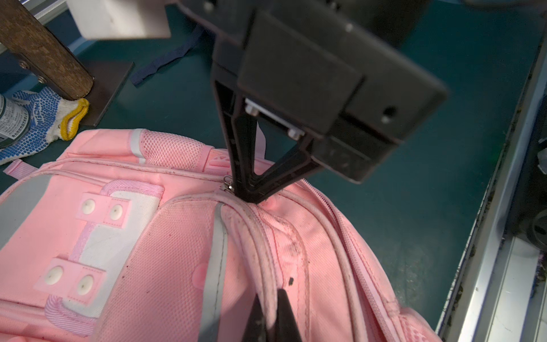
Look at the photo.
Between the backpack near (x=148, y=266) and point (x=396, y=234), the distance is 22.4 cm.
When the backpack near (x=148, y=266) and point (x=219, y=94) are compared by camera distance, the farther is the backpack near (x=148, y=266).
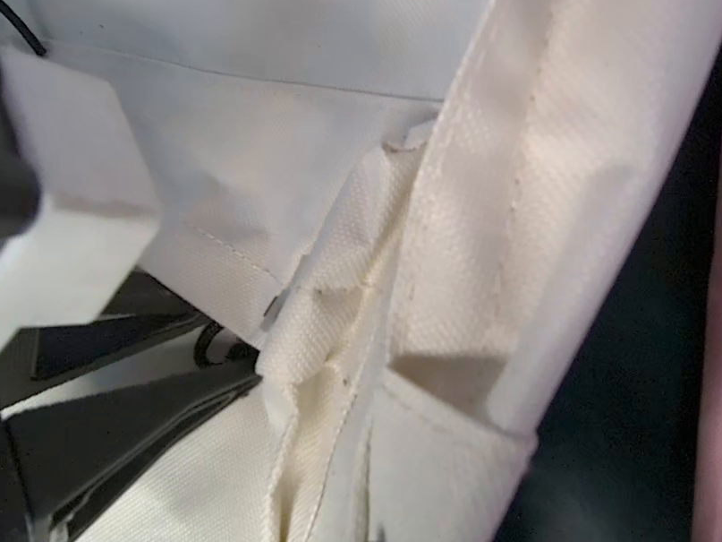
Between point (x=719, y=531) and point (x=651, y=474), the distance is 2.9 cm.
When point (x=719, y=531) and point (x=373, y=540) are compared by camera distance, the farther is point (x=719, y=531).
